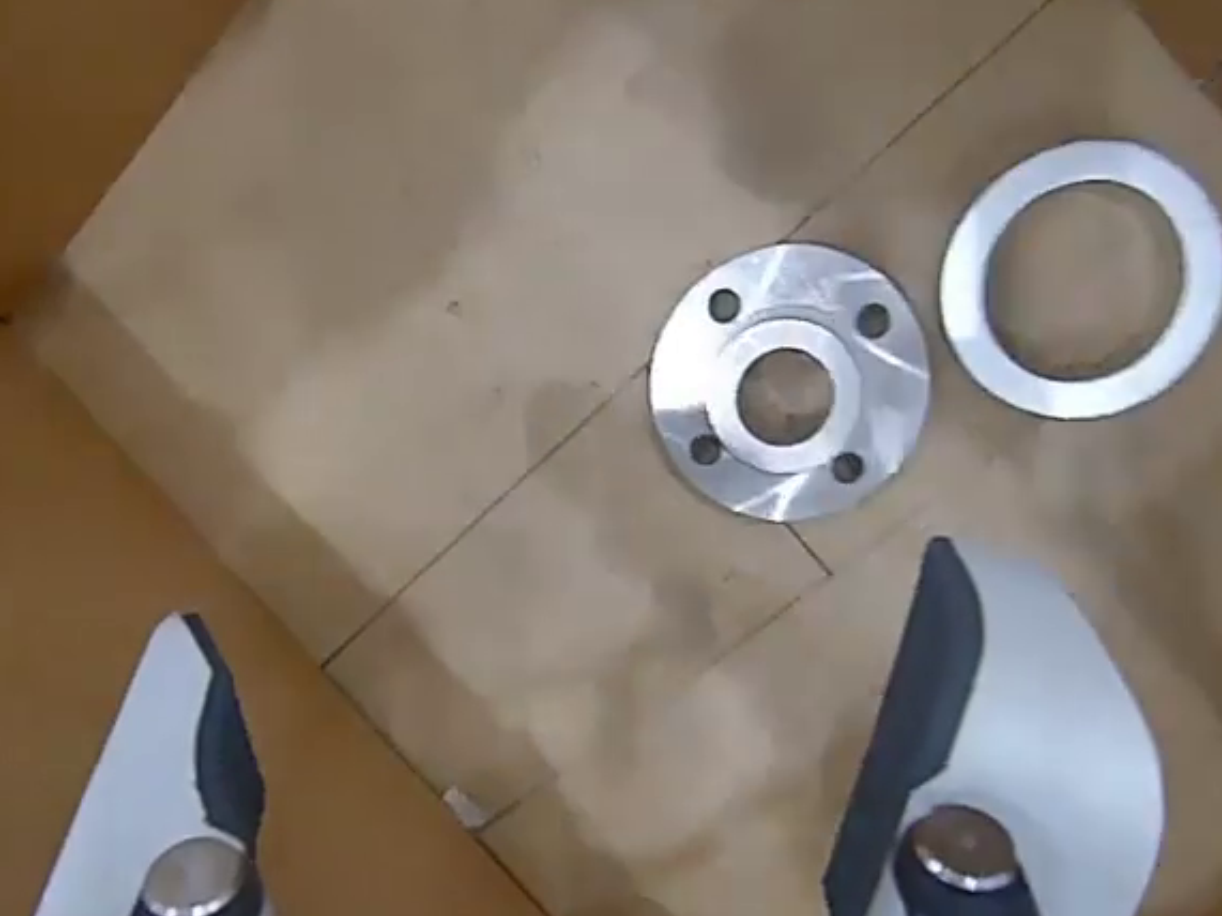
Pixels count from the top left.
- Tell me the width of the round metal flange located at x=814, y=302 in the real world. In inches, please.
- roughly 2.3 in
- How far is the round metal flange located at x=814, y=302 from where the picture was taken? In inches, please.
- roughly 8.5 in
